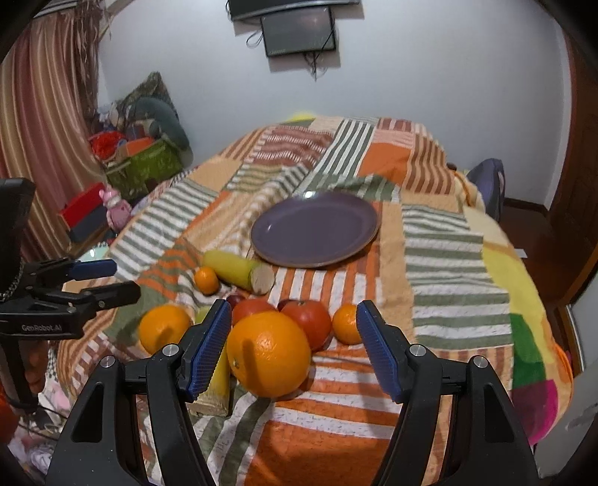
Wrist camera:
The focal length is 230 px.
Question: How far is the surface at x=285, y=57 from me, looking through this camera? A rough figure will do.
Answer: The camera is 40 inches from the surface at x=285, y=57.

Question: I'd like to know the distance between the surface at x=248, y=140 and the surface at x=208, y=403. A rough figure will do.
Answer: ~25 inches

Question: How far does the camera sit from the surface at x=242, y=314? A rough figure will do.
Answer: Estimated at 8 inches.

